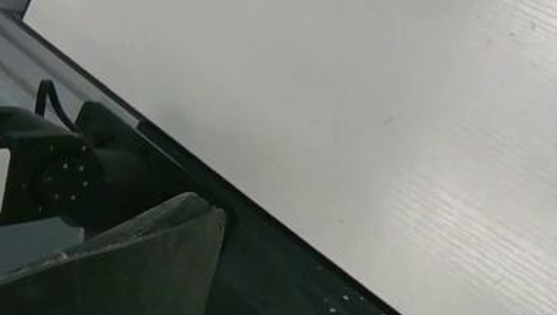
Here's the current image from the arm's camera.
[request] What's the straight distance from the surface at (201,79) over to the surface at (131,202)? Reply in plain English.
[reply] As the crow flies, the surface at (201,79) to the surface at (131,202) is 4.6 in.
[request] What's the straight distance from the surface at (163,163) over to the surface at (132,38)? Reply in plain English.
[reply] As the crow flies, the surface at (163,163) to the surface at (132,38) is 5.0 in.
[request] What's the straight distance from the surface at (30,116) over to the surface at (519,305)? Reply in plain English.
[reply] As the crow flies, the surface at (30,116) to the surface at (519,305) is 14.4 in.
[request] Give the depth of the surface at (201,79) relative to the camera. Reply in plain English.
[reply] The picture puts the surface at (201,79) at a depth of 22.0 in.
